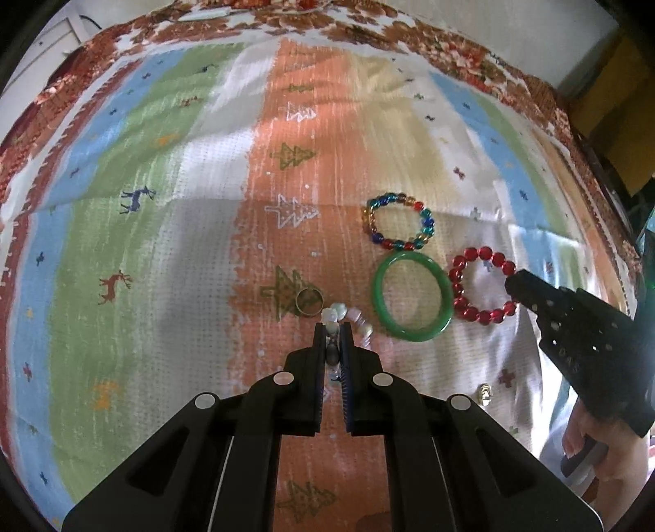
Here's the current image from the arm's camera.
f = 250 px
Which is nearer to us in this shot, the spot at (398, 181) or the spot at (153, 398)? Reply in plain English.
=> The spot at (153, 398) is closest.
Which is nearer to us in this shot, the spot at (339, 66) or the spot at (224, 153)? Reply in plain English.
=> The spot at (224, 153) is closest.
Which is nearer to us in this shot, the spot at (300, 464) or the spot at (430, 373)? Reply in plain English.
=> The spot at (300, 464) is closest.
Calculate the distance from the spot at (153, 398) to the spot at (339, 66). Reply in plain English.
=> 470 mm
